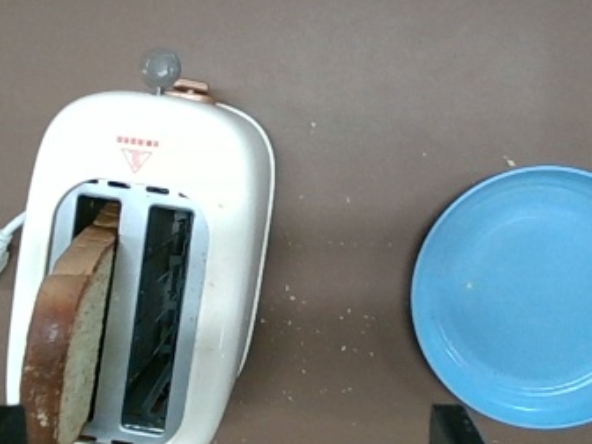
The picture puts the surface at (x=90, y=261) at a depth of 13.4 in.
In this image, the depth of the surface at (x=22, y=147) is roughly 21.0 in.
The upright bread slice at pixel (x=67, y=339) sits 12.2 in from the camera.
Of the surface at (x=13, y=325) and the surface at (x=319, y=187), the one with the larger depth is the surface at (x=319, y=187).
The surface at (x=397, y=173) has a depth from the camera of 21.0 in.
